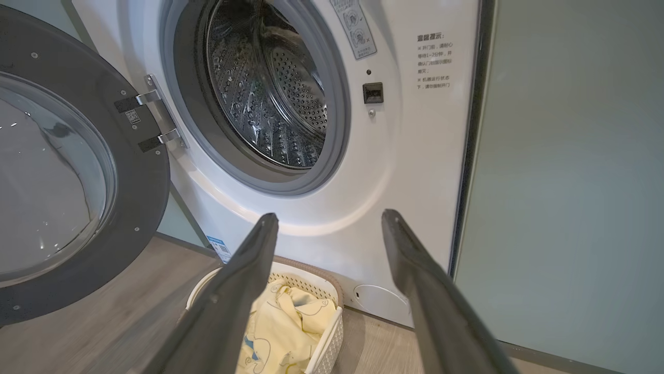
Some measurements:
<question>Estimate the extra distance from the camera to the spot at (461,276) compared with the spot at (333,31). Use centimeters. Answer in JSON.</question>
<answer>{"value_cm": 10.0}</answer>
<question>Where along the depth axis is the mint cabinet at (571,182), counting from the camera (centimeters)? Answer in JSON.</question>
<answer>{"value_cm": 22.2}</answer>
<question>the depth at the spot at (400,89) (centimeters)? Answer in JSON.</question>
<answer>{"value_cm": 24.3}</answer>
<question>Tell me how far into the scene the hinge at (168,136) sits, measured from the camera. Use centimeters. Answer in JSON.</question>
<answer>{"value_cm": 45.1}</answer>
<question>whats closer to the camera the spot at (443,14) or the spot at (301,323)
Answer in JSON.</question>
<answer>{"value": "spot at (443,14)"}</answer>
<question>Please report the distance between the lens and the spot at (111,39). Use centimeters. Answer in JSON.</question>
<answer>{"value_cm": 38.3}</answer>
<question>distance from camera to the spot at (336,127) (centimeters)? Answer in JSON.</question>
<answer>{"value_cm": 31.1}</answer>
<question>Give me the direct distance from the mint cabinet at (571,182) to the spot at (111,39). Use centimeters. Answer in JSON.</question>
<answer>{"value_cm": 63.8}</answer>
